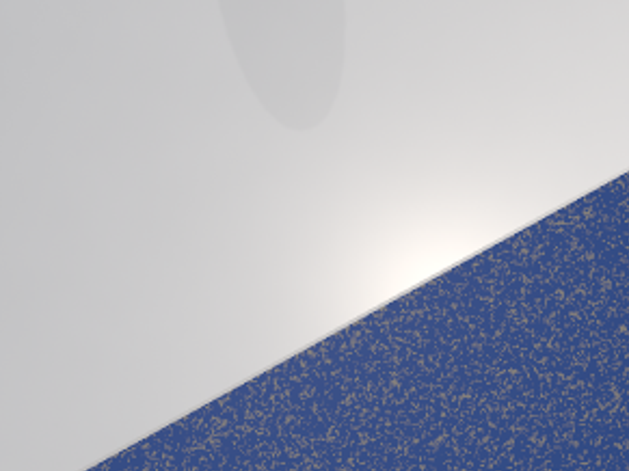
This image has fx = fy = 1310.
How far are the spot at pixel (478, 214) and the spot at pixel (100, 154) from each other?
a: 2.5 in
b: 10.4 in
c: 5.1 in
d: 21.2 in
c
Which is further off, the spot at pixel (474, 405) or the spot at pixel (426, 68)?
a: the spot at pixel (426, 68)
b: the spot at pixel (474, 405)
b
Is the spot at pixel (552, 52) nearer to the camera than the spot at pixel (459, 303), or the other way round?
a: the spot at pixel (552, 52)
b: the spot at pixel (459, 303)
a
